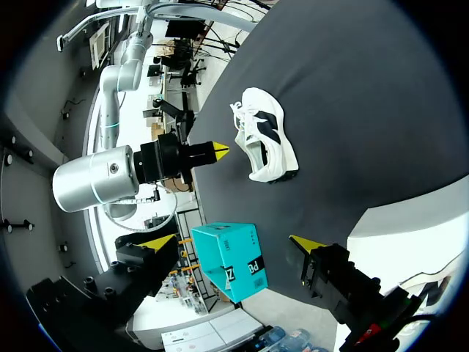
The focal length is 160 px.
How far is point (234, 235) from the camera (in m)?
0.507
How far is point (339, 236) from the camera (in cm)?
27.2
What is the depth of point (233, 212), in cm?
68.9
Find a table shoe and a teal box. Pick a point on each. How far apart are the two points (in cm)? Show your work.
Table shoe: at (265, 135), depth ~ 34.3 cm
Teal box: at (231, 259), depth ~ 47.4 cm
Difference in the image plane ~ 38.2 cm
Depth difference = 47.4 - 34.3 = 13.1 cm
Total distance = sqrt(difference in the image plane**2 + depth difference**2) = sqrt(38.2**2 + 13.1**2) = 40.4 cm
